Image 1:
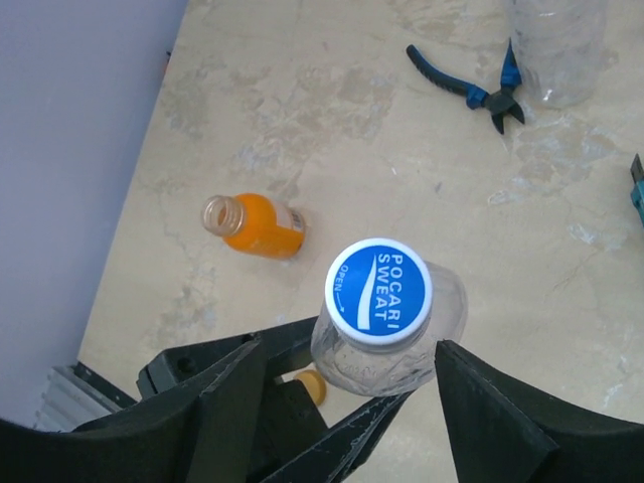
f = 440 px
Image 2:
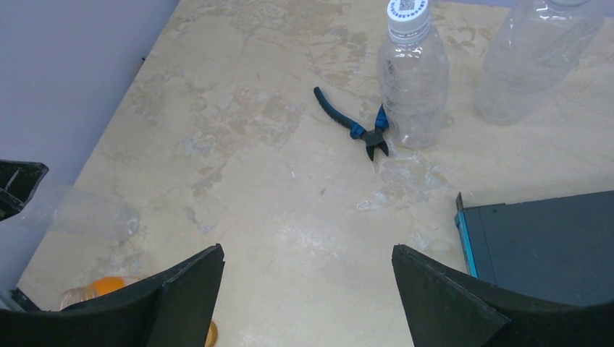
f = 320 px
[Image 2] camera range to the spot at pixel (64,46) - 21.3 inches
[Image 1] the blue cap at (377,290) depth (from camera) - 4.6 inches
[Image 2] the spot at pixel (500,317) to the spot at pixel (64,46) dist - 28.3 inches
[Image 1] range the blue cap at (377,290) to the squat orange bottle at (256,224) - 13.2 inches
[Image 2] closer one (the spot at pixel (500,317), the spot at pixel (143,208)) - the spot at pixel (500,317)
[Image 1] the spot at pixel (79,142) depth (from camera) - 25.4 inches
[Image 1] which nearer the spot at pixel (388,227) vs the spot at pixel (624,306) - the spot at pixel (624,306)
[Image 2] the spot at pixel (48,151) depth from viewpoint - 22.4 inches
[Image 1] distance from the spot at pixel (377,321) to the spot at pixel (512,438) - 1.8 inches
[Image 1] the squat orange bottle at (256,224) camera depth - 17.4 inches
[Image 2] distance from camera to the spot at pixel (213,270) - 5.1 inches
